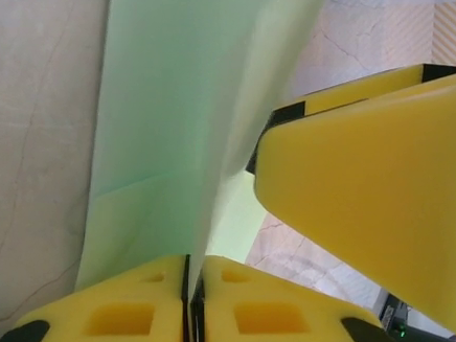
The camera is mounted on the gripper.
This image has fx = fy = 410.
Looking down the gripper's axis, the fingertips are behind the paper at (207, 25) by 3 centimetres.
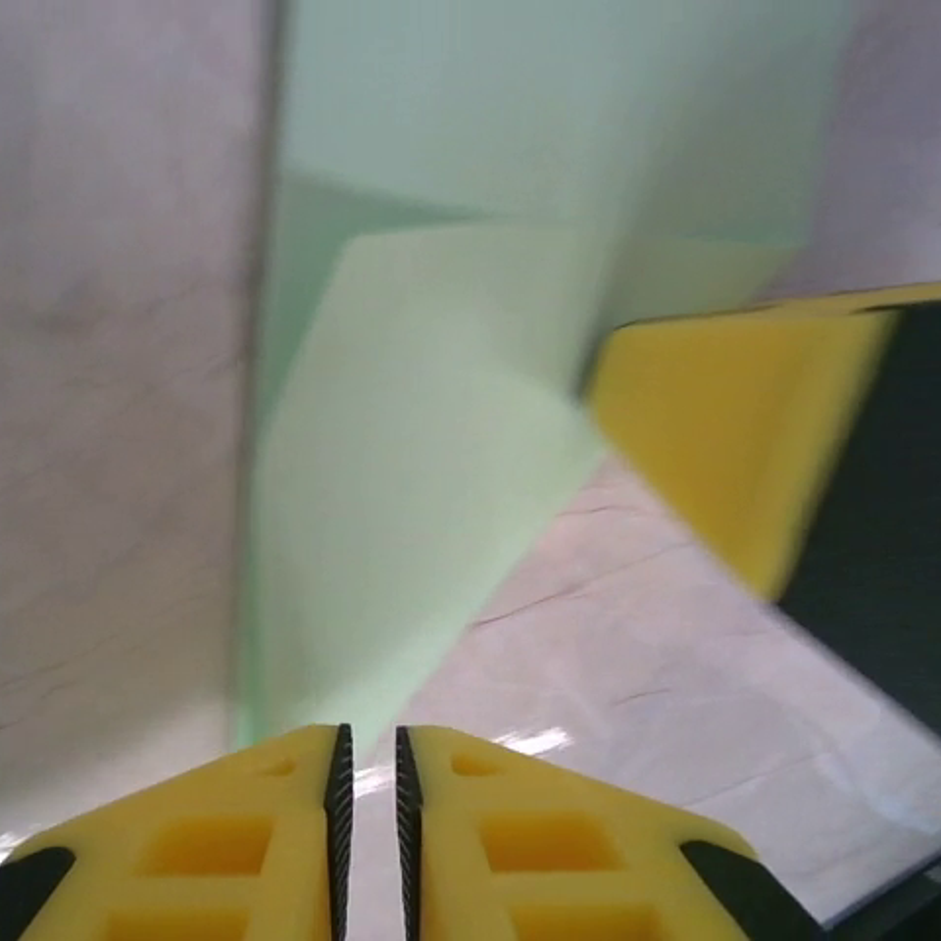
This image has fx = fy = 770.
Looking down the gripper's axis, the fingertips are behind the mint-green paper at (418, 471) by 3 centimetres.
